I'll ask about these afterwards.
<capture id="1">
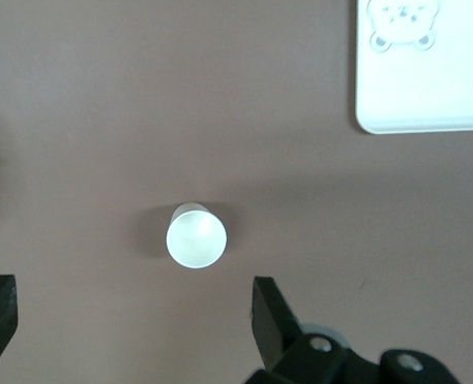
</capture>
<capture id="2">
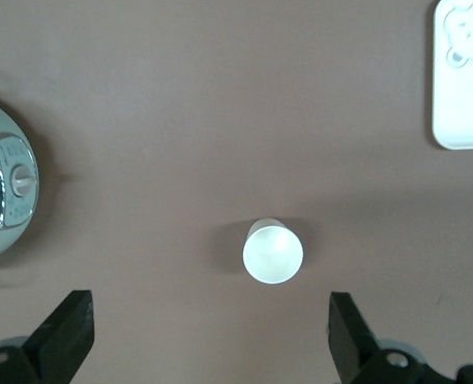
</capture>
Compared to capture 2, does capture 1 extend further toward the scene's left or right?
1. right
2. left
1
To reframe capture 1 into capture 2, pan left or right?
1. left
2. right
1
